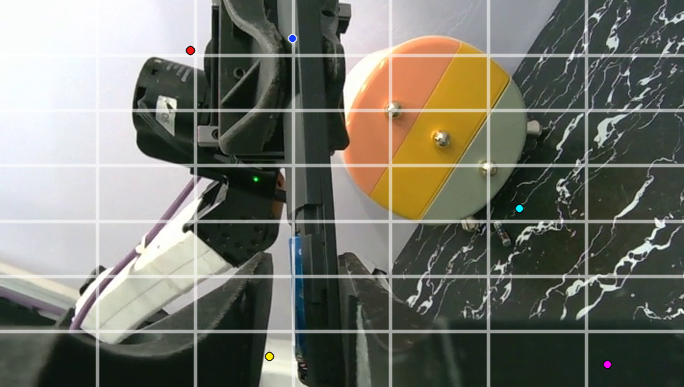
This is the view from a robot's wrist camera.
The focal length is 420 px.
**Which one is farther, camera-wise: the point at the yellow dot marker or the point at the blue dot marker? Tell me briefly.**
The point at the yellow dot marker is further.

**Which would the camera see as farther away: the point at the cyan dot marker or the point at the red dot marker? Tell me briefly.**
The point at the red dot marker is the farther one.

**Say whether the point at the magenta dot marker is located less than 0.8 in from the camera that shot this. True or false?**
False

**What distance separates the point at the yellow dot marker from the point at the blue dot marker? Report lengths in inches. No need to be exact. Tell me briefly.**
They're about 16 in apart.

